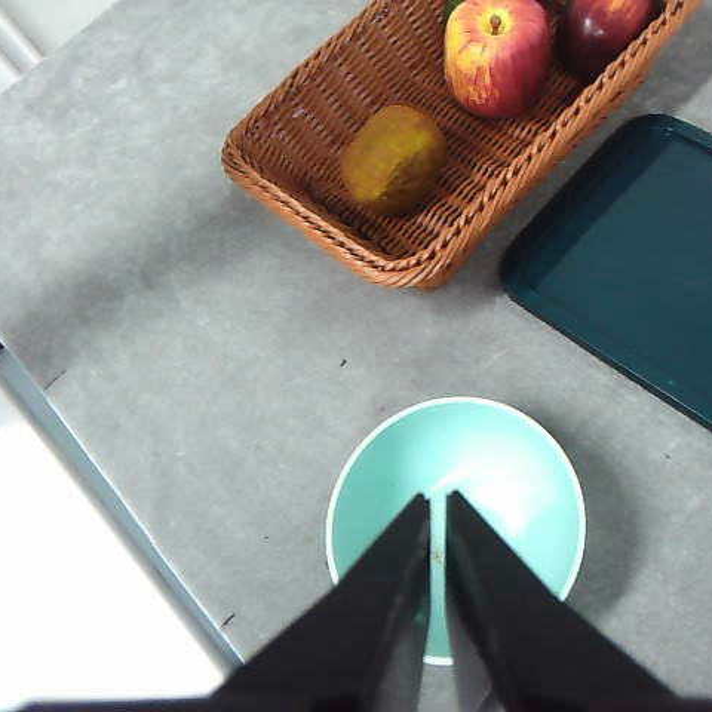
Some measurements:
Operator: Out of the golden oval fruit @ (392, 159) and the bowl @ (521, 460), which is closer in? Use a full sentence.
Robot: The golden oval fruit @ (392, 159) and the bowl @ (521, 460) differ in depth, and the closer of them is the bowl.
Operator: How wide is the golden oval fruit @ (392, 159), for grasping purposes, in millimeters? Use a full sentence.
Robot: The estimated width of the golden oval fruit @ (392, 159) is 56 millimeters.
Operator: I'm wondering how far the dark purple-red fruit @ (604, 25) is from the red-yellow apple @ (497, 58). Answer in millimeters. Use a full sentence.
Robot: As the crow flies, the red-yellow apple @ (497, 58) to the dark purple-red fruit @ (604, 25) is 69 millimeters.
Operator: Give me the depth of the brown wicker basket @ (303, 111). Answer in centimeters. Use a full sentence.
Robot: From the lens, the brown wicker basket @ (303, 111) is about 46.6 centimeters away.
